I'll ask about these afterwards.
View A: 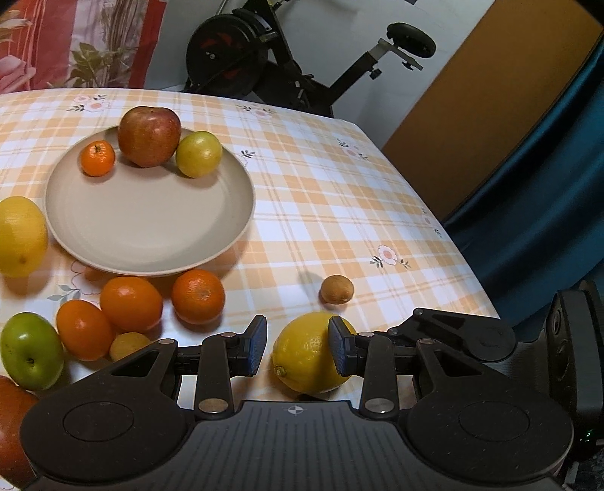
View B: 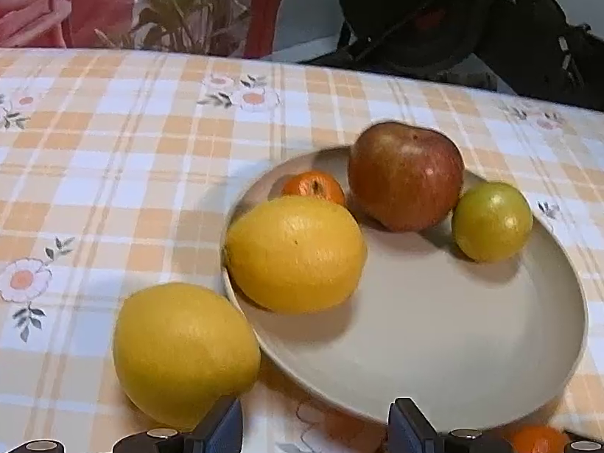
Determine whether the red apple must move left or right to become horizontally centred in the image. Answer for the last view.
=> left
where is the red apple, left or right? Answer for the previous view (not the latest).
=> left
